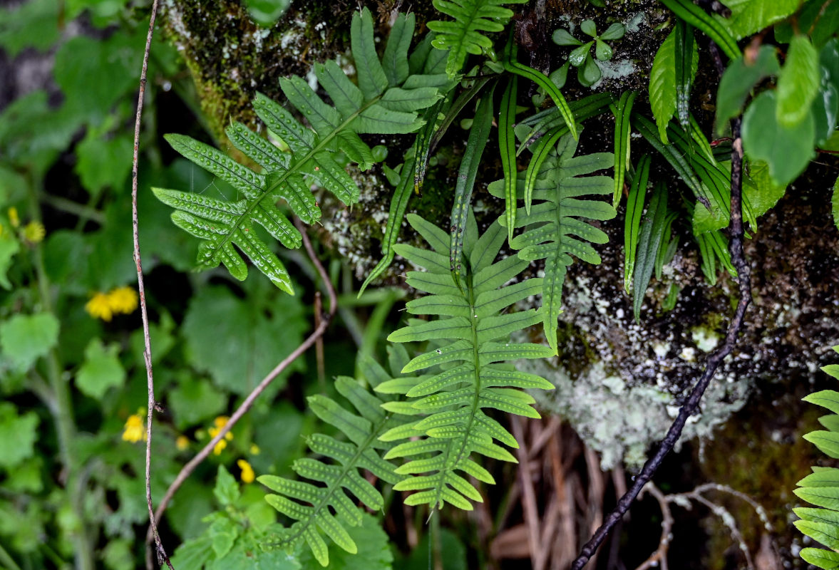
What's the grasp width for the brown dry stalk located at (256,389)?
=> I'd say 0.5 cm.
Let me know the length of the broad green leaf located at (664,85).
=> About 5.3 cm, I think.
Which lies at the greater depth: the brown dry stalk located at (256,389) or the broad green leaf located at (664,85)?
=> I think the brown dry stalk.
